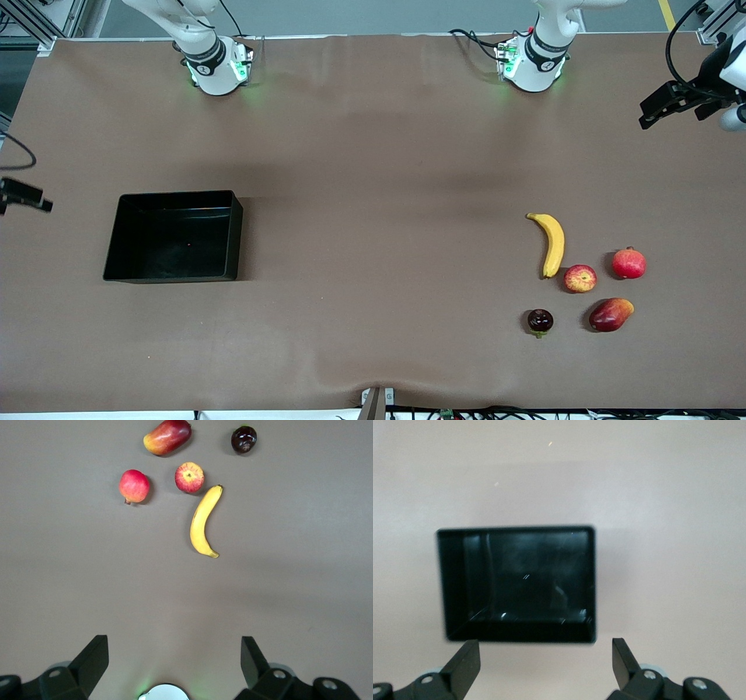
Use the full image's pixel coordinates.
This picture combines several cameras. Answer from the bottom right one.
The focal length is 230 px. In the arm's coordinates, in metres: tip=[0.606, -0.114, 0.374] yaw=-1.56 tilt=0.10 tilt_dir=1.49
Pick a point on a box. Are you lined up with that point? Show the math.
Box: pixel (522, 586)
Going straight down, the gripper lands at: (569, 569)
Gap right in the picture: about -0.115 m
Gap up in the picture: about -0.042 m
Picture right, in the arm's axes = (cos(yaw), sin(yaw)) = (cos(-1.56), sin(-1.56)) = (0.011, -1.000)
Picture up, in the arm's axes = (-sin(yaw), cos(yaw)) = (1.000, 0.011)
Move = gap right * picture right + gap up * picture up = -0.115 * (0.011, -1.000) + (-0.042) * (1.000, 0.011) = (-0.043, 0.115) m
Target = tip + move = (0.606, -0.114) + (-0.043, 0.115) = (0.563, 0.001) m
Distance to move = sqrt((-0.043)^2 + 0.115^2) = 0.123 m
Lined up (within 0.02 m)? 0.123 >= 0.02, so no
